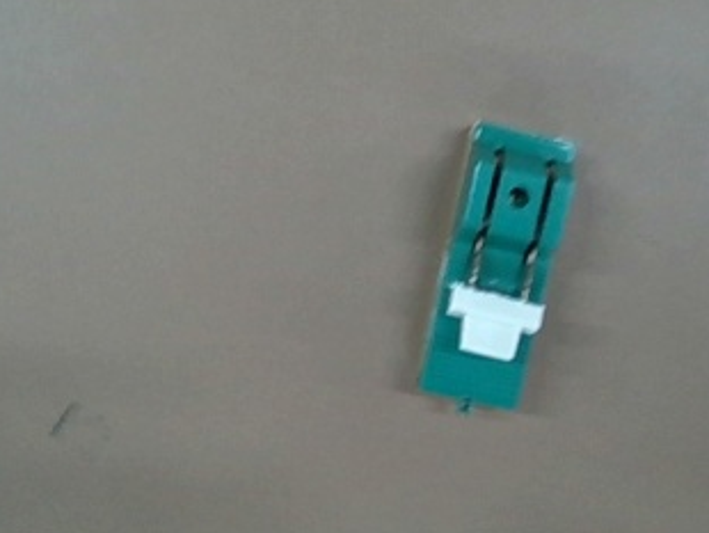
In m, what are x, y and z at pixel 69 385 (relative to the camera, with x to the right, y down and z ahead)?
(-0.133, 0.056, 0.420)

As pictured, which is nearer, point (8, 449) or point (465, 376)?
point (465, 376)

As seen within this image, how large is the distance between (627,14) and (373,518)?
10.30 inches

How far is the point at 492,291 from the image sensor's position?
14.50 inches

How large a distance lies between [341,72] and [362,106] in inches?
0.72

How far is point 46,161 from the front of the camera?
0.414 metres

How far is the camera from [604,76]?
15.80 inches

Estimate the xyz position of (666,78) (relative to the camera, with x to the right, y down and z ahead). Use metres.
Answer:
(0.143, -0.086, 0.400)

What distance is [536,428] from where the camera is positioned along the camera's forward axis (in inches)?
16.27

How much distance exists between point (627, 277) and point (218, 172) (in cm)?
19.6

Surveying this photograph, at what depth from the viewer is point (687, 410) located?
0.410 metres

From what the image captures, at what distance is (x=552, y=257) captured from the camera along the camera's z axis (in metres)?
0.369

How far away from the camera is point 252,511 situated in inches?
16.58

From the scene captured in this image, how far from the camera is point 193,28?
1.336 ft

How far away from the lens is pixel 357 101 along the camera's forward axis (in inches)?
16.00

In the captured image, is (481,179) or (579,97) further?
(579,97)

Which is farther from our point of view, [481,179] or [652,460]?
[652,460]

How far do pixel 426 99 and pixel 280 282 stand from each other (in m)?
0.108

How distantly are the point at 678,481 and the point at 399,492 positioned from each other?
0.132 meters

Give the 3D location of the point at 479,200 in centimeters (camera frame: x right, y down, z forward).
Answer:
(5.1, -2.7, 36.2)

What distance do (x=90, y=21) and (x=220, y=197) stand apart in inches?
3.94
